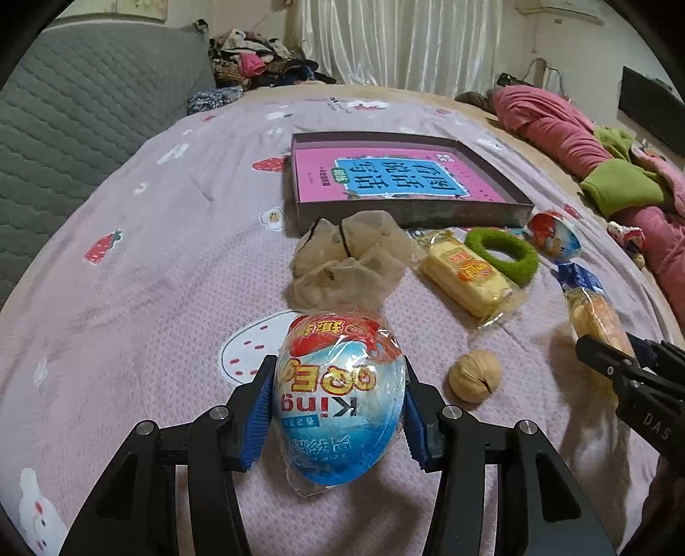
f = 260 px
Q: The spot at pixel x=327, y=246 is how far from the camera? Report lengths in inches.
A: 6.8 in
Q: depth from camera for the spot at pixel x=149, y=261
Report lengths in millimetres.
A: 204 mm
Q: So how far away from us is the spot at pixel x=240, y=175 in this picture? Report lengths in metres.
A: 0.321 m
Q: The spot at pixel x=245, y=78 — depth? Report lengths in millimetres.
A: 1130 mm
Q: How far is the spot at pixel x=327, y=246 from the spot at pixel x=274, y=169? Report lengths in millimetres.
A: 235 mm
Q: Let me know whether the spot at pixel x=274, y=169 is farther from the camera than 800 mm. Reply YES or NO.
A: NO
